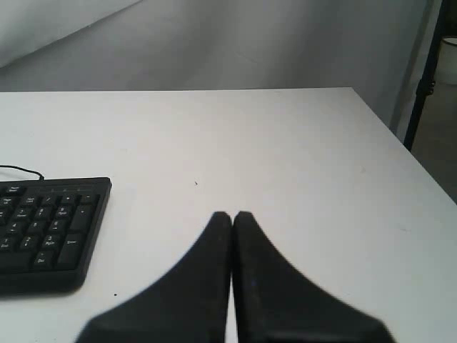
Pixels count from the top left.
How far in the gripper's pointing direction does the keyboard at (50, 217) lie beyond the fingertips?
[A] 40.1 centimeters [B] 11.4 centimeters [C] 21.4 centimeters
C

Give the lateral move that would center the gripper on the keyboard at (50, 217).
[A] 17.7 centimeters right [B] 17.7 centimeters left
B

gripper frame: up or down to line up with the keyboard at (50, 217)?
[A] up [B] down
B

